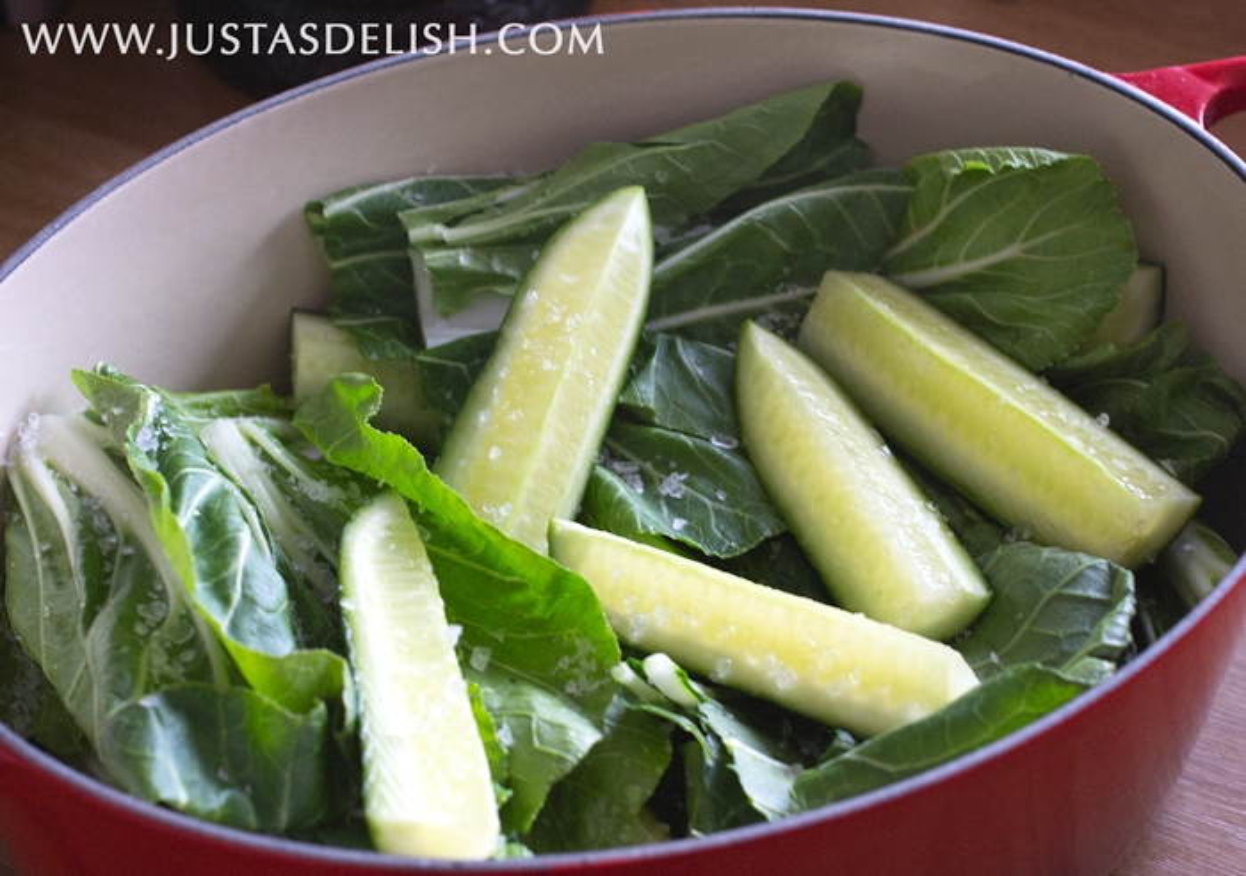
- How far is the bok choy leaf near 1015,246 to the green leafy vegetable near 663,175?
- 97 mm
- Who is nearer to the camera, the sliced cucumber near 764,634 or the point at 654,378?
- the sliced cucumber near 764,634
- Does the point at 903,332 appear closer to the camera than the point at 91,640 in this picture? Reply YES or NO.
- NO
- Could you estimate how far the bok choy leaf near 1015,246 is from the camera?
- 449 mm
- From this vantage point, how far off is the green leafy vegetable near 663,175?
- 463 mm
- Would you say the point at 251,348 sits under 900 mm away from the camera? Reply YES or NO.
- YES
